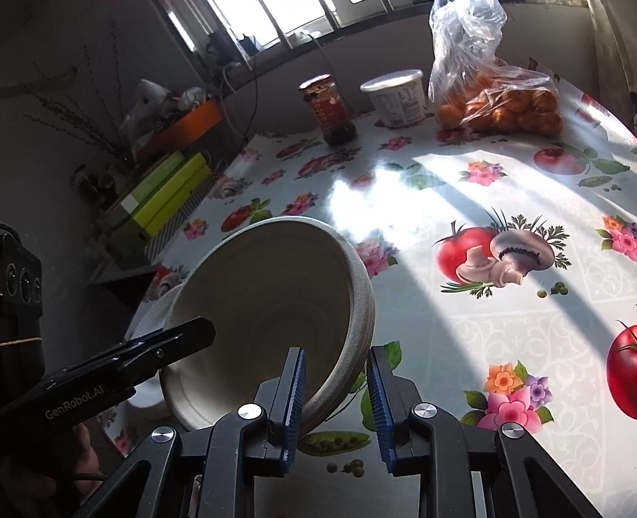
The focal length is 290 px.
Depth check: is point x=325, y=300 in front of point x=412, y=120 from the camera's point of view? Answer yes or no.
yes

Depth check: is point x=571, y=243 in front of point x=298, y=140 from the camera's point of view? Answer yes or no.
yes

Depth check: is point x=176, y=363 in front of point x=497, y=306 from the camera's point of view? Answer yes or no.
yes

Where along the depth axis is point x=315, y=254, counting from the camera? Tell me briefly.
Measured from the camera, point x=315, y=254 is 167 millimetres away.

